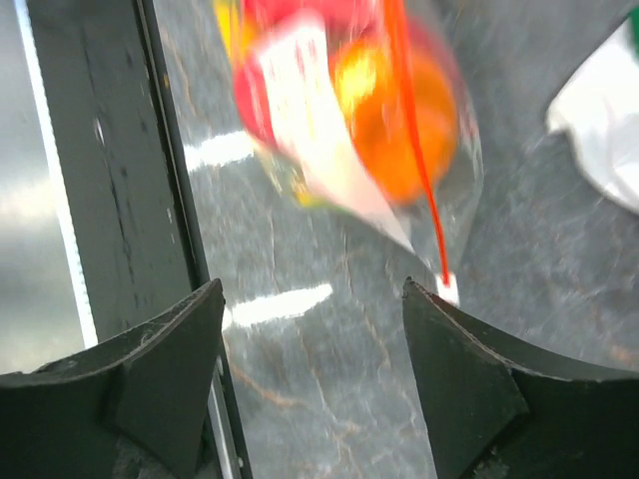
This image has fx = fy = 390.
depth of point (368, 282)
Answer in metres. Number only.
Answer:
0.378
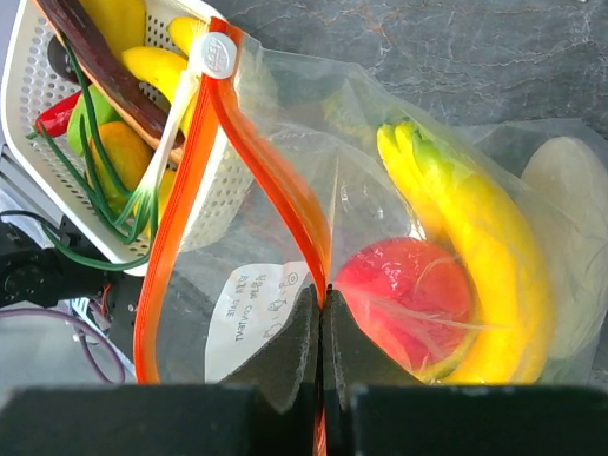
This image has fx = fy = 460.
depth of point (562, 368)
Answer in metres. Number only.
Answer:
0.281
